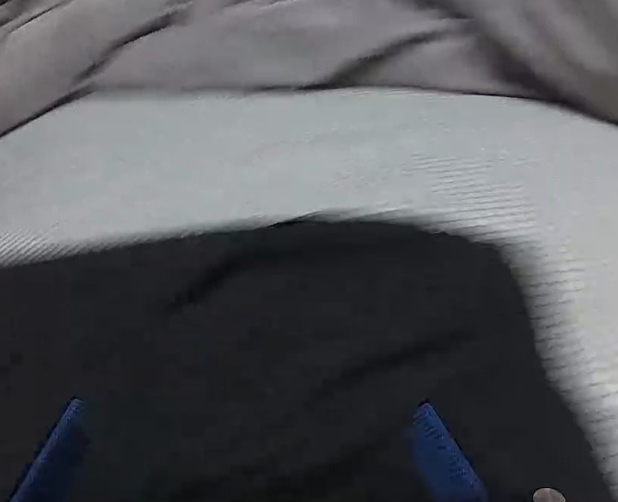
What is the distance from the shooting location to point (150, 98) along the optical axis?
520 mm

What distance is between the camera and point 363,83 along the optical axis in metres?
0.50

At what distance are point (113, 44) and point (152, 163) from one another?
0.29 meters

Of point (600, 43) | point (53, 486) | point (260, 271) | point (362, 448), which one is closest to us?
point (53, 486)

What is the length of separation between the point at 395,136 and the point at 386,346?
0.813ft

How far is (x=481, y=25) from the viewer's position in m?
0.45

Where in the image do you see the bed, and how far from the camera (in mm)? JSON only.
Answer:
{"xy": [307, 7], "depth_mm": 511}

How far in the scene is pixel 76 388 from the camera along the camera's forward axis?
206 mm

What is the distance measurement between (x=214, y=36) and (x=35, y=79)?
9.91 inches

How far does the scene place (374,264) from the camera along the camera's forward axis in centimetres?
27.5

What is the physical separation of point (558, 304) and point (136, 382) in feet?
0.80

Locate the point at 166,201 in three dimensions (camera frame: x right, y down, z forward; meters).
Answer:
(-0.104, -0.037, 0.336)

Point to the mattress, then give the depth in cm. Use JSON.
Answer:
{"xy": [613, 289], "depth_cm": 27.0}

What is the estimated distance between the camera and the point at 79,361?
22.0 centimetres

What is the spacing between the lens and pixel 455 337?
0.758 feet

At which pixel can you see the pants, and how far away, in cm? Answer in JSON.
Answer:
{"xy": [231, 335], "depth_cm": 23.2}

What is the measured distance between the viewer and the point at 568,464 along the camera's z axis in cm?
17.1

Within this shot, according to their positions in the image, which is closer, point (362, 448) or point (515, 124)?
point (362, 448)

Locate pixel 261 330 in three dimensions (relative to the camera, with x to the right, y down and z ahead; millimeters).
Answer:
(-24, 40, 236)

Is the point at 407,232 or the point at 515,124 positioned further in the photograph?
the point at 515,124
